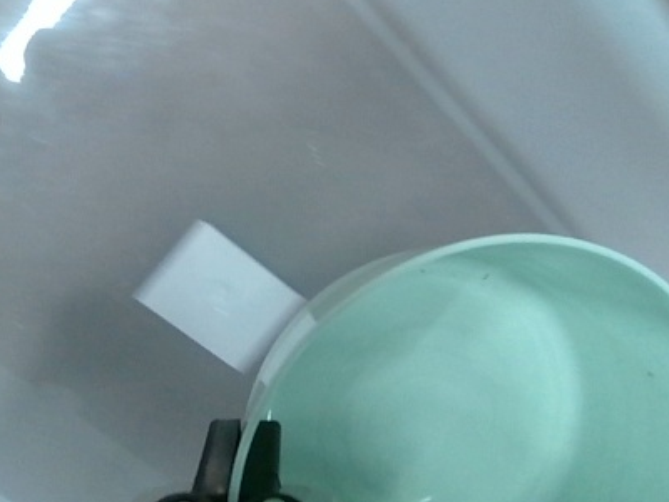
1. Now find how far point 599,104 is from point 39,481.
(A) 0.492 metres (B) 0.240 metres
B
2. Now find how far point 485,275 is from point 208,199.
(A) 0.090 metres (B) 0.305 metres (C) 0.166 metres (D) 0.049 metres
A
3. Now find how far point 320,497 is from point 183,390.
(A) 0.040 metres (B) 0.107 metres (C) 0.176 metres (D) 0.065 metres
D
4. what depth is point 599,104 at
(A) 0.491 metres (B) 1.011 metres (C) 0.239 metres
C
